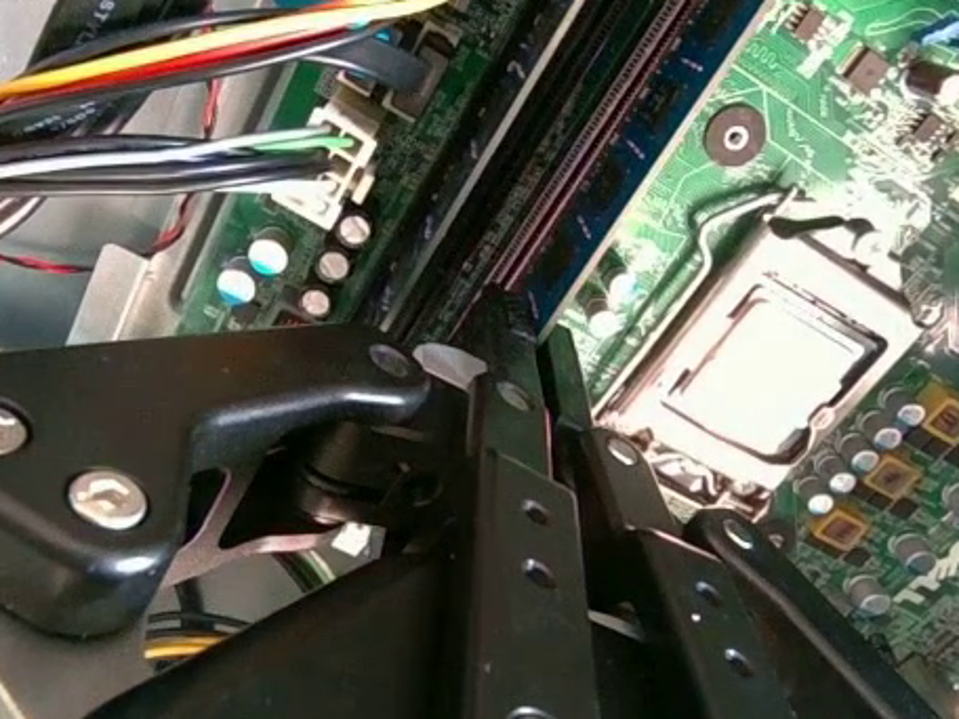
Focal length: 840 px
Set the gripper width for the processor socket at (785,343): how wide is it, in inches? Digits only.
2.1
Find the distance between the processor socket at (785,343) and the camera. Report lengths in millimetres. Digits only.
179
